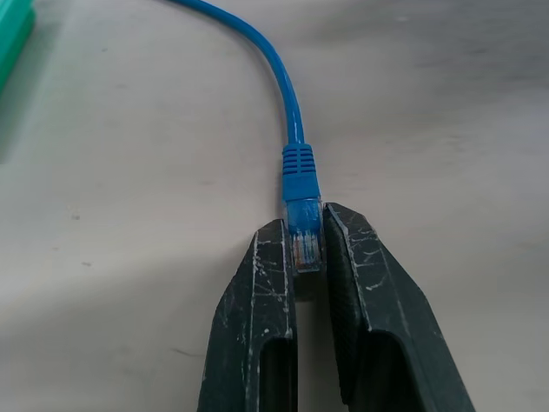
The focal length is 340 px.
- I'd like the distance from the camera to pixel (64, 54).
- It's about 15.9 centimeters away.
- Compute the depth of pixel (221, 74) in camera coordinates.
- Its depth is about 13.8 centimeters.
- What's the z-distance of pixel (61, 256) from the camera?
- The depth is 10.4 centimeters.
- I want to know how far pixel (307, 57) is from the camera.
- Roughly 13.4 centimeters.
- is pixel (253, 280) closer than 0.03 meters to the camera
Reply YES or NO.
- NO
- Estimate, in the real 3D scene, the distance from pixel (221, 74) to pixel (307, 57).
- Somewhere around 3.5 centimeters.
